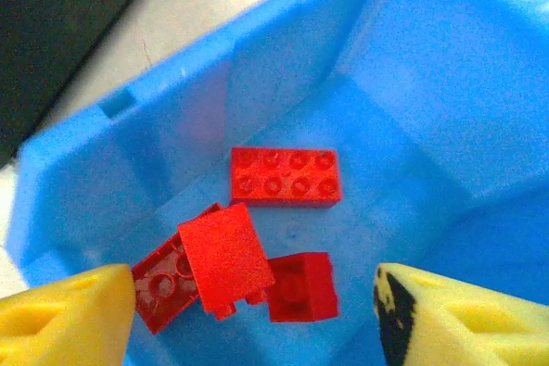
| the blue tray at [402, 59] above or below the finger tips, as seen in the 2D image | Above. |
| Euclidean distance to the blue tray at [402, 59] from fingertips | 173 millimeters. |
